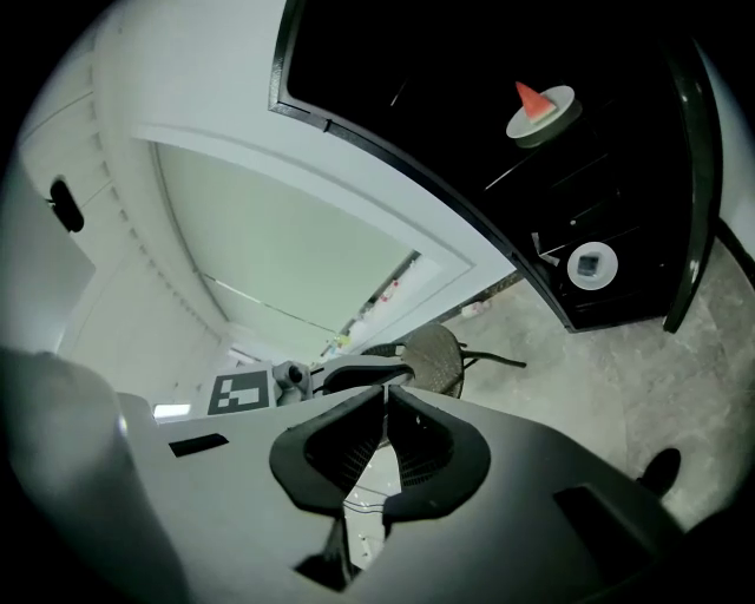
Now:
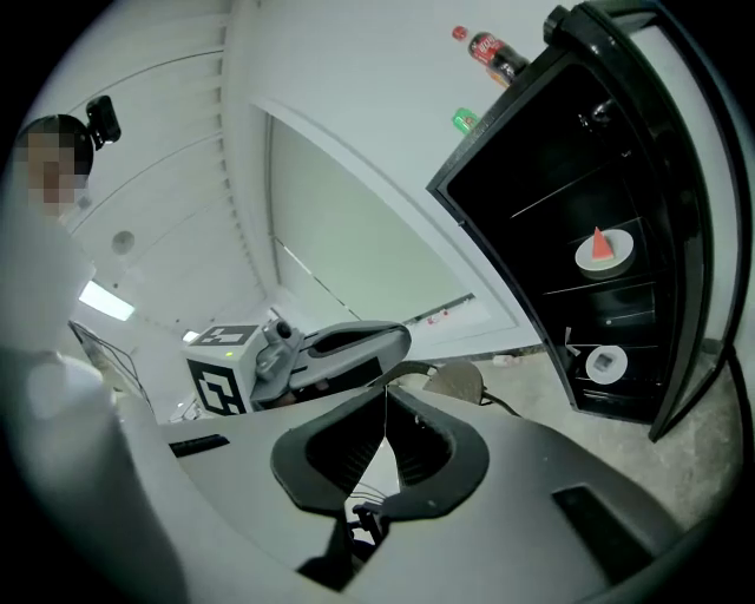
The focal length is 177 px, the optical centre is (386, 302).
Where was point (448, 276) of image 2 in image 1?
[382, 239]
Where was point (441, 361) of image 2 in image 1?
[410, 335]
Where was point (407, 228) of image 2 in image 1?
[318, 204]
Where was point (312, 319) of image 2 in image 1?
[276, 345]
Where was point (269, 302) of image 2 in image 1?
[227, 343]
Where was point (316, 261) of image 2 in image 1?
[248, 280]
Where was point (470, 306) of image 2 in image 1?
[417, 265]
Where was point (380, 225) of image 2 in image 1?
[290, 213]
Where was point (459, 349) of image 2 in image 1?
[424, 316]
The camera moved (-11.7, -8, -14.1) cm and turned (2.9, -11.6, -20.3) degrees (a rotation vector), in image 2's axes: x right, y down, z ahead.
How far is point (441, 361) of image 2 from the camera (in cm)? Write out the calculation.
Match in image 1: (410, 335)
Lens distortion: small
Without the rotation = (410, 335) rotated by (-2.9, 11.6, 20.3) degrees = (432, 359)
Parallax in x = 432 - 441 = -9 px, too small to triangulate
Estimated depth ≈ 155.1 cm
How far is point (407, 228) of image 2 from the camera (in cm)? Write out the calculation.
Match in image 1: (318, 204)
Lens distortion: too large to triangulate
Estimated depth ≈ 101.5 cm
